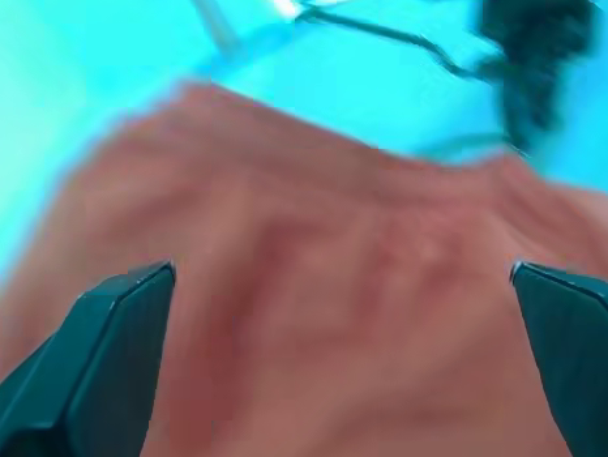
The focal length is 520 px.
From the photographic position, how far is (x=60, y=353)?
6.7 cm

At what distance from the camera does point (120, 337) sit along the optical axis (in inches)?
2.85

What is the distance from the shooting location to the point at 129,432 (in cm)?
7.6

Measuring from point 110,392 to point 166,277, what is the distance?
3.3 cm

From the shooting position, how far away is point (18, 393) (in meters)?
0.061

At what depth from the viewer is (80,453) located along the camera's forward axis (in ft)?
0.198

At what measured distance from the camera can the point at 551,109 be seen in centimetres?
34.1

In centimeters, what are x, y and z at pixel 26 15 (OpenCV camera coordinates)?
(-44.4, -34.2, 82.6)

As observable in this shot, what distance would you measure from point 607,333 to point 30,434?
79 mm

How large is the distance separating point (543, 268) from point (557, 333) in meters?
0.017

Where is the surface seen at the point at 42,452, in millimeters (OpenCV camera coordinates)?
(-31, 26, 58)

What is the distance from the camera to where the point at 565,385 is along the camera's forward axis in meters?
0.087

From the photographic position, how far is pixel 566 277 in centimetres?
9.3

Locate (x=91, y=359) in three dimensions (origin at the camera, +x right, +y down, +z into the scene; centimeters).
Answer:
(-2.8, 1.7, 6.6)

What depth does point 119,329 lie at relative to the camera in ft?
0.237
